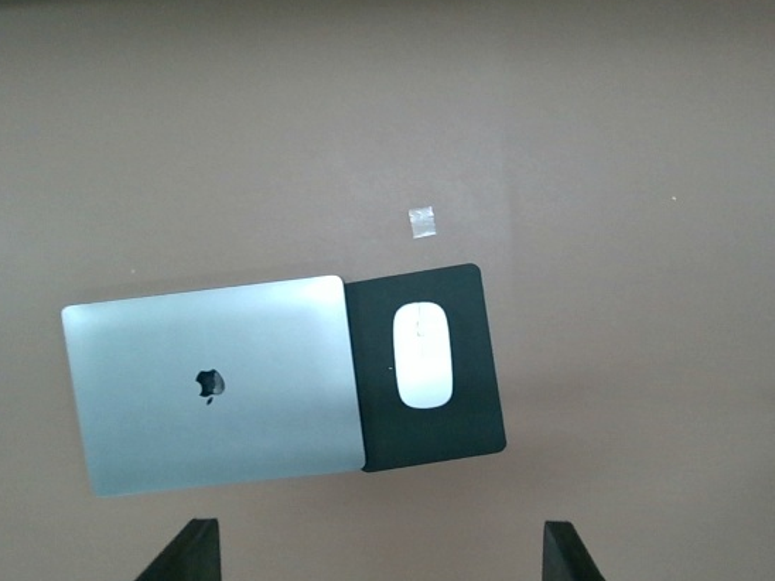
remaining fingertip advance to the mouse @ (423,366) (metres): 0.423
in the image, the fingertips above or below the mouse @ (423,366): below
